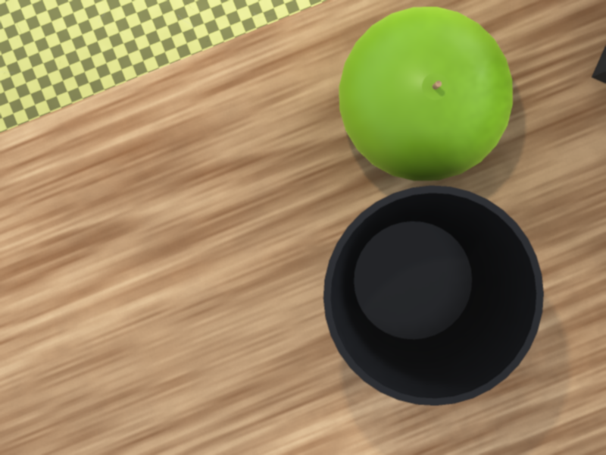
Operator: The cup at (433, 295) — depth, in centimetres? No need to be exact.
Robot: 50 centimetres
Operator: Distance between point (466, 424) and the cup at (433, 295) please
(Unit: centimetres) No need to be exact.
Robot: 7 centimetres
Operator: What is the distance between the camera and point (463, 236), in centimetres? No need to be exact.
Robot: 48 centimetres
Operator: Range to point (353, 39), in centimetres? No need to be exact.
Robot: 50 centimetres
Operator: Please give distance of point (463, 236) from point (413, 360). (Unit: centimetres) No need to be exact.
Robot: 6 centimetres
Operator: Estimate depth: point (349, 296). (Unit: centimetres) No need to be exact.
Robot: 47 centimetres
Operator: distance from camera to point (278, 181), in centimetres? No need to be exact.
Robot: 50 centimetres
